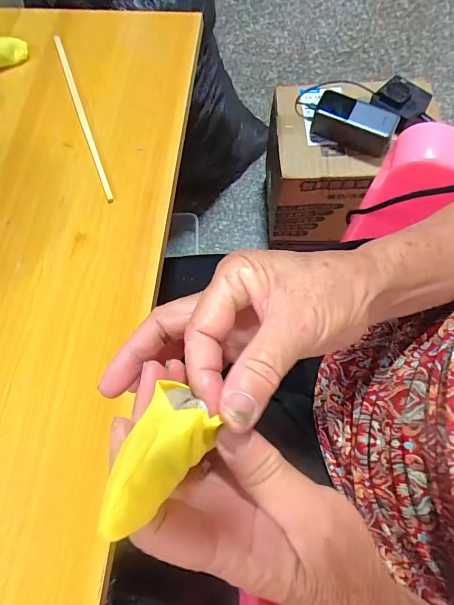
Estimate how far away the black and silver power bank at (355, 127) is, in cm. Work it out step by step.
Edges: (314, 111), (390, 141)
Physical span ≈ 13.5 cm
Span in pixels = √((390 - 314)² + (141 - 111)²) = 82 px
Focal length ≈ 380 px
Depth = focal length · physical span / span in pixels = 380 · 13.5 / 82 = 62.6 cm
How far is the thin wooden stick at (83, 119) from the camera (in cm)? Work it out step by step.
Edges: (54, 35), (110, 203)
Physical span ≈ 17.8 cm
Span in pixels = √((110 - 54)² + (203 - 35)²) = 177 px
Depth = focal length · physical span / span in pixels = 380 · 17.8 / 177 = 38.2 cm
